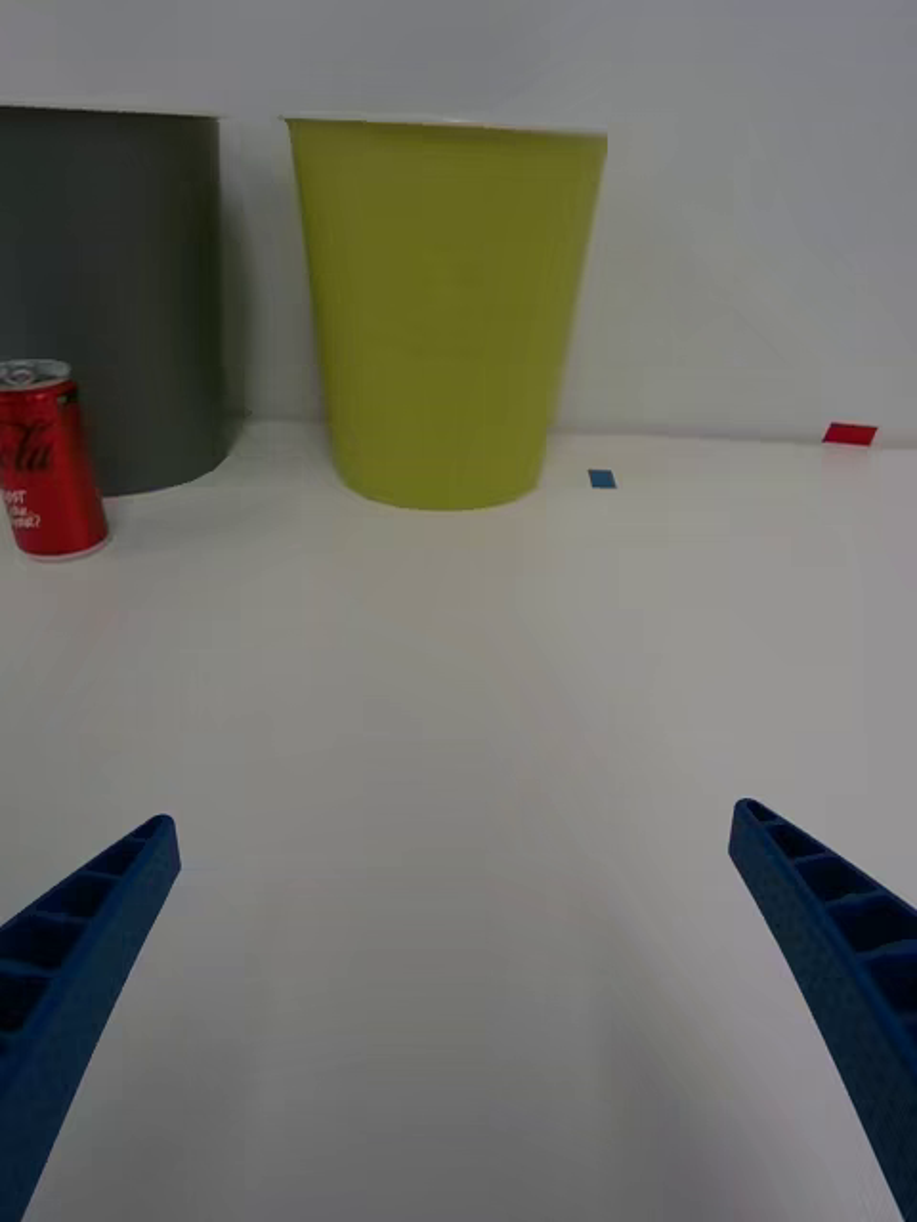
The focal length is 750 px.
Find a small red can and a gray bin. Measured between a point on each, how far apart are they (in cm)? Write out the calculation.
Small red can: at (46, 461), depth ≈ 41.1 cm
Gray bin: at (113, 296), depth ≈ 45.0 cm
Gap across the image ≈ 10.9 cm
Depth gap = 45.0 − 41.1 = 3.9 cm
Distance = √(gap across the image² + depth gap²) = √(10.9² + 3.9²) = 11.6 cm
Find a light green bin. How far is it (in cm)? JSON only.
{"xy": [446, 308], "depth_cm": 44.6}
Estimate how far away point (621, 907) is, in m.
0.262
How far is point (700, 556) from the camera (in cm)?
48.7
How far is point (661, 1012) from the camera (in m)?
0.231
